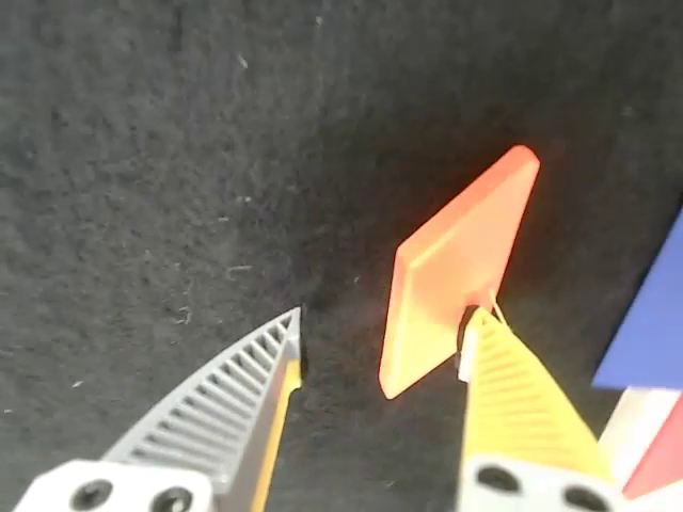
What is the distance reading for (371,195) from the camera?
0.109 meters

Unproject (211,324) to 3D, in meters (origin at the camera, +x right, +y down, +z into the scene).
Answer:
(-0.034, 0.018, 0.128)

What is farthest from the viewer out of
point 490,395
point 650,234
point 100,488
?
point 650,234

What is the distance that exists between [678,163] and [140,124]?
0.117 meters

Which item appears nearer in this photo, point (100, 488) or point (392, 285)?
point (100, 488)

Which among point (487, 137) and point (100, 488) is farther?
point (487, 137)

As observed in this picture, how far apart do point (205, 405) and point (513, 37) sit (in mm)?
91

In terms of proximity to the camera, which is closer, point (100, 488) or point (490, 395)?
point (100, 488)

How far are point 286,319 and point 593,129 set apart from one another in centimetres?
8.1

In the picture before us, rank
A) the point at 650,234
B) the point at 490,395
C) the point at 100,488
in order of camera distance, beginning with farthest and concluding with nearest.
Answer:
the point at 650,234 > the point at 490,395 > the point at 100,488

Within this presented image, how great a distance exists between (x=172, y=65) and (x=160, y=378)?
8.7 centimetres

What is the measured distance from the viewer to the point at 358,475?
0.172m

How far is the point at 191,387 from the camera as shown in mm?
95

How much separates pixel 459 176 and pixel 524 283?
3.8 centimetres

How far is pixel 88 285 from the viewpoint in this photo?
0.387ft

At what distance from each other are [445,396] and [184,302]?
0.084m

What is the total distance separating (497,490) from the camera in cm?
7.3

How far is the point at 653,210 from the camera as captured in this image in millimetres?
116

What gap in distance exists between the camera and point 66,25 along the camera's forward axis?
0.085 metres

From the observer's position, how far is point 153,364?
0.442 feet

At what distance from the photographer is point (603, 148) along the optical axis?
0.106 m

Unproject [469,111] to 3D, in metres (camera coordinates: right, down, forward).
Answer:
(0.026, -0.030, 0.099)

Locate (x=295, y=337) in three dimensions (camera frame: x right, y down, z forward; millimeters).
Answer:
(-11, 19, 112)
